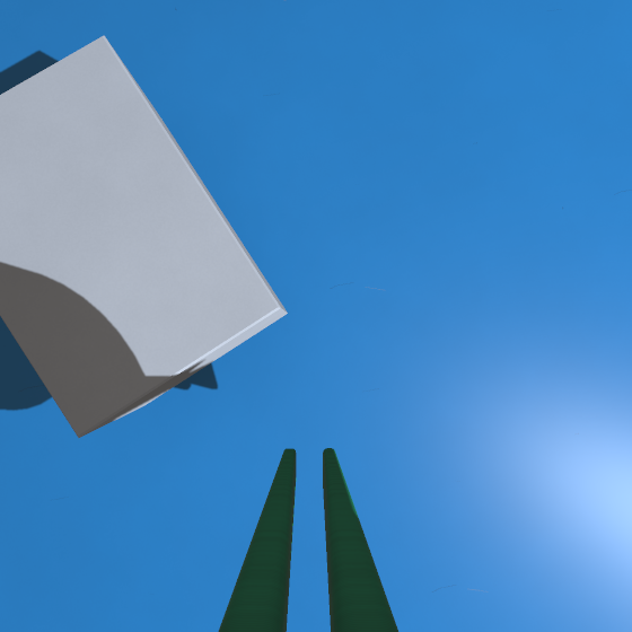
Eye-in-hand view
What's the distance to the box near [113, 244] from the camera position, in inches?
The depth is 4.3 in.

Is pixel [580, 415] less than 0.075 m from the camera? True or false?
False

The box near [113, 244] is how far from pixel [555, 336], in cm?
Somewhere around 20.4 cm.

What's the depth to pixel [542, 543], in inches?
Close to 6.2 in.

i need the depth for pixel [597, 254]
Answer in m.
Looks like 0.164 m.

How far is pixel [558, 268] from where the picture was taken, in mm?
Its depth is about 163 mm.

